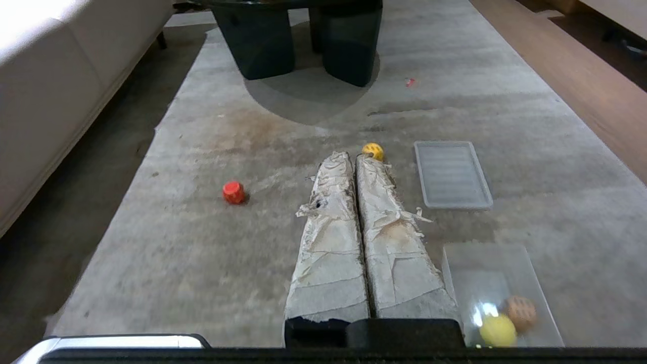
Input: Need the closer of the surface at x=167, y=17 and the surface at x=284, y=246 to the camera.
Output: the surface at x=284, y=246
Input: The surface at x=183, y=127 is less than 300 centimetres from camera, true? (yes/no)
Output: yes
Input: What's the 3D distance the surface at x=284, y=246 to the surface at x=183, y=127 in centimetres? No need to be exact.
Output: 71 centimetres
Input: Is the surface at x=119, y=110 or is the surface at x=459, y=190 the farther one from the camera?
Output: the surface at x=119, y=110
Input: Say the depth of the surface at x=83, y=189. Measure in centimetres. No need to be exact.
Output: 107 centimetres
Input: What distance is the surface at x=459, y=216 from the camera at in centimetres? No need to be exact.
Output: 89 centimetres
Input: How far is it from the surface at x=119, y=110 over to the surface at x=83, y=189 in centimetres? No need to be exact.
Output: 46 centimetres
